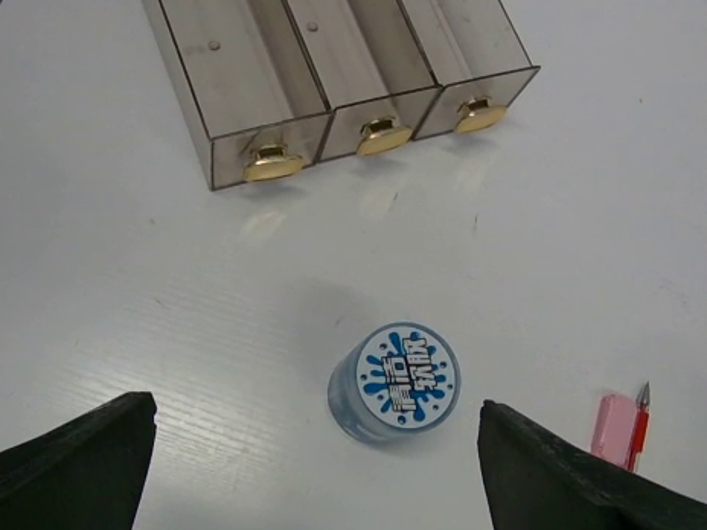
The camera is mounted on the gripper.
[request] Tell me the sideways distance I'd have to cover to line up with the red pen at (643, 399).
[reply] 23.2cm to the right
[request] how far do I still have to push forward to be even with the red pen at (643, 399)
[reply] 16.7cm
